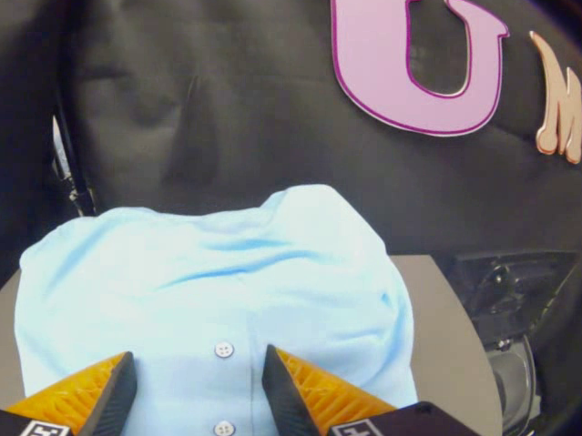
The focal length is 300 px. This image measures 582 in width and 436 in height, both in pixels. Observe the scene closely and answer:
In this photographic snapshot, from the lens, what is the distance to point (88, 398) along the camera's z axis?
0.07 meters

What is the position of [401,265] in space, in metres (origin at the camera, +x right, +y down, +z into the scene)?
(0.099, 0.044, 0.248)

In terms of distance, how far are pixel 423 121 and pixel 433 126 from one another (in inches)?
0.75

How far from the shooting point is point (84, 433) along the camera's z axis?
4.9cm

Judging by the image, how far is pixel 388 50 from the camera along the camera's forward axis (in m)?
0.32

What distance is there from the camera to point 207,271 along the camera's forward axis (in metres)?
0.17

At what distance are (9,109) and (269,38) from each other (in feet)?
0.99

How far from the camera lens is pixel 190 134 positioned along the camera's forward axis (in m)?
0.36

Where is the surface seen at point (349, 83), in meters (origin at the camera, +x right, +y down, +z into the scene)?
(0.086, -0.196, 0.346)

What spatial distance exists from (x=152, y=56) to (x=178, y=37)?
4.4 cm

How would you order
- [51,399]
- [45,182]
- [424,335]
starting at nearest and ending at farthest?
1. [51,399]
2. [424,335]
3. [45,182]

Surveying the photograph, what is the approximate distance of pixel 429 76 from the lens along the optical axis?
335mm

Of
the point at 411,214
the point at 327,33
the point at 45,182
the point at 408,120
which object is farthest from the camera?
the point at 411,214

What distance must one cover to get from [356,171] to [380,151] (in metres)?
0.05

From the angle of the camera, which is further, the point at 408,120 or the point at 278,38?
the point at 408,120

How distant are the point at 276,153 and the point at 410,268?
245 millimetres

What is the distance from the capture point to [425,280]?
230mm

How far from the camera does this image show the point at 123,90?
1.004 ft

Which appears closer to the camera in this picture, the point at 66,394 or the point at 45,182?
the point at 66,394

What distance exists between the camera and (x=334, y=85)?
347mm

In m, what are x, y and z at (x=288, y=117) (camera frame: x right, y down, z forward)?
(0.003, -0.148, 0.370)

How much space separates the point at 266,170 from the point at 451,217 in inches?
13.59
